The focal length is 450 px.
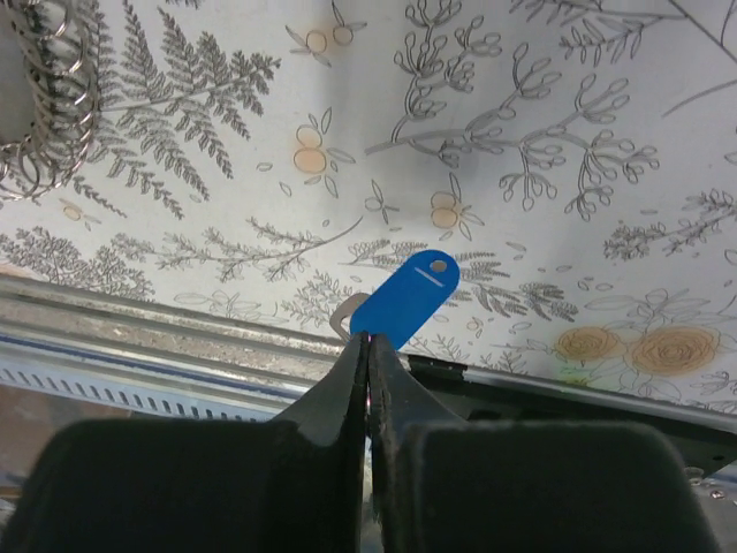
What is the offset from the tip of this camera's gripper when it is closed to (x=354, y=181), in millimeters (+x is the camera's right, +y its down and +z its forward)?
(-7, -58, 28)

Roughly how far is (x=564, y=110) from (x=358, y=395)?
117mm

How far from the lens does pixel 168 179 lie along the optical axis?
190mm

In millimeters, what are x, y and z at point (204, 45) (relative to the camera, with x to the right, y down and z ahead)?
(-56, -79, 149)

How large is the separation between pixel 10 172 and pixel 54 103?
0.053 m

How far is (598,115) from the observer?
147 mm

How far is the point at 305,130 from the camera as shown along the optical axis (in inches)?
6.50

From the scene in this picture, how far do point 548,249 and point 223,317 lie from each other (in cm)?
17.2

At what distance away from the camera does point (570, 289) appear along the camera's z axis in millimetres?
201

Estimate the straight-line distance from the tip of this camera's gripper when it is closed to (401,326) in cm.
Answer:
1.3

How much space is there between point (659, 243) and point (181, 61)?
0.191 metres

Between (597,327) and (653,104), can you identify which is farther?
(597,327)

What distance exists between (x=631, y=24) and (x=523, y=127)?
0.131ft

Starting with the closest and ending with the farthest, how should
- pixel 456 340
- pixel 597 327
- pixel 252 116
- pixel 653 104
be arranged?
pixel 653 104
pixel 252 116
pixel 597 327
pixel 456 340

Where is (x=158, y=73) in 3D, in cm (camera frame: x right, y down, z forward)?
(-7.6, -7.4, 15.8)

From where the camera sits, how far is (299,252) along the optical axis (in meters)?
0.208

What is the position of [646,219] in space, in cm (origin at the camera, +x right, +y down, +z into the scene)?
(10.5, -2.4, 17.1)

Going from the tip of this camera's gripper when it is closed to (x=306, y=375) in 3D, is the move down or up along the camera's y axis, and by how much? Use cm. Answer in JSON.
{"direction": "down", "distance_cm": 3.9}

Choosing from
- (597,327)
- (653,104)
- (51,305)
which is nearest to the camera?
(653,104)

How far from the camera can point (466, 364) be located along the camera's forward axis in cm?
25.0

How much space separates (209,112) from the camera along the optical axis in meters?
0.166

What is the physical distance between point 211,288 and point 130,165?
0.073m

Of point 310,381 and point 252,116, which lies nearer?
point 252,116

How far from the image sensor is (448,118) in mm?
155

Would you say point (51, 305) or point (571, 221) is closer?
point (571, 221)

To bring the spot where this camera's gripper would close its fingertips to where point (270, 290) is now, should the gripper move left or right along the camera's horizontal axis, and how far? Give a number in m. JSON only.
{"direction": "left", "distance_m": 0.051}

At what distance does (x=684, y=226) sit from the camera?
170 mm
